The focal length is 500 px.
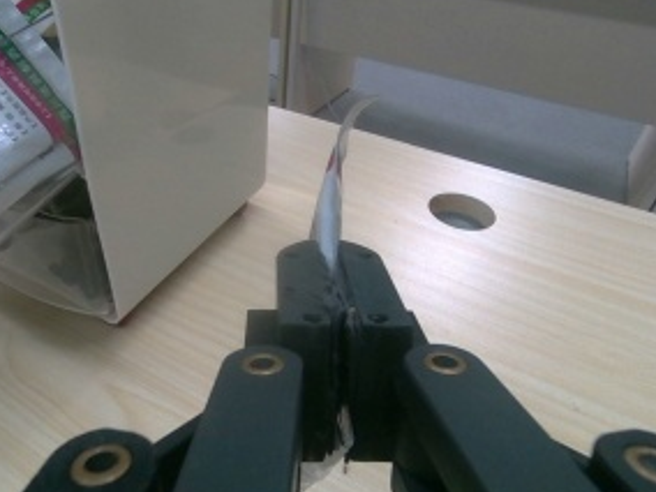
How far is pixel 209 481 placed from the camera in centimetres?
4.9

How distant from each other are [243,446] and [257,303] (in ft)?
0.777

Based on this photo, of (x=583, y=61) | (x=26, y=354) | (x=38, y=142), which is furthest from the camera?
(x=583, y=61)

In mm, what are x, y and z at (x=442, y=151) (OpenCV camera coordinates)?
(377, -317, 1729)

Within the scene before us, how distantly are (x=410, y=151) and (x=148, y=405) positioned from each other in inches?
12.55

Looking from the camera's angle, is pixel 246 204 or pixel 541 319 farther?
pixel 246 204

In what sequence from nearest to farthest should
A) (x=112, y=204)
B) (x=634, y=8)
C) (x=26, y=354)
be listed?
(x=112, y=204), (x=26, y=354), (x=634, y=8)

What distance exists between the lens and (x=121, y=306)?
23.9 centimetres

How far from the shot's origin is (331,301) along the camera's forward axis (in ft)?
0.292

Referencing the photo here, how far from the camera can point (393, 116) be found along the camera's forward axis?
192.8 cm

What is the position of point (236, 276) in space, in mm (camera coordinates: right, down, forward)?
(-57, 18, 305)

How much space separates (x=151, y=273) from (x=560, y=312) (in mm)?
239

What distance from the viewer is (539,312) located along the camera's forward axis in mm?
312

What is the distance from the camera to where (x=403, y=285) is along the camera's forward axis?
31.7cm

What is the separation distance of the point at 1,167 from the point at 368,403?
14.5 centimetres

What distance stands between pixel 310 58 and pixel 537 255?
1.471 meters

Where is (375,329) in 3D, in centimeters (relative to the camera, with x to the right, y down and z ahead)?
(0.7, 1.3, 8.0)

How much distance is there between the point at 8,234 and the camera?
166 mm

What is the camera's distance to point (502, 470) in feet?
0.177

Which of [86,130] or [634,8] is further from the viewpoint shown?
[634,8]

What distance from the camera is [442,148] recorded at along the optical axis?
5.706ft

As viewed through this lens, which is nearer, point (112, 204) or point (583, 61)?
point (112, 204)

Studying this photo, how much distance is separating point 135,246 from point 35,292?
0.058 meters
